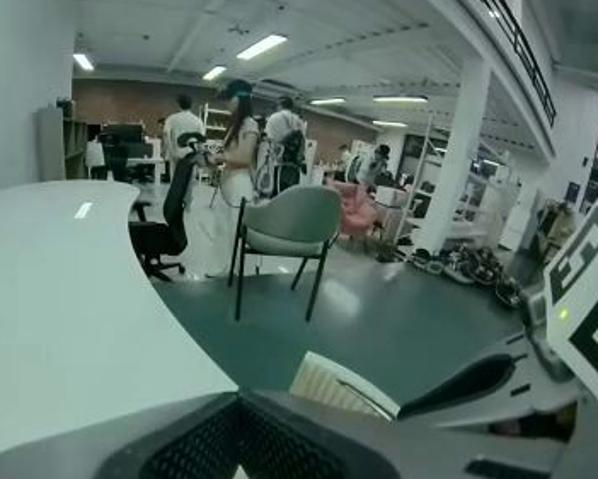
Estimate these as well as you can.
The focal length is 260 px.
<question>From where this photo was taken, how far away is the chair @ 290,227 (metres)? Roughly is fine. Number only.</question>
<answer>1.13</answer>
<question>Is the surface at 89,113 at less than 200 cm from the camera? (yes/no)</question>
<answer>No</answer>
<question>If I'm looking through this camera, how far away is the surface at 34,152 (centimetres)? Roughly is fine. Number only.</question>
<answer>84</answer>
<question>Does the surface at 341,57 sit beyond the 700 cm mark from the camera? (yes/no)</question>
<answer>No</answer>
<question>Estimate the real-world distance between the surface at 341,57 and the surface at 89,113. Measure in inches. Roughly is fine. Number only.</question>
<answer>191</answer>
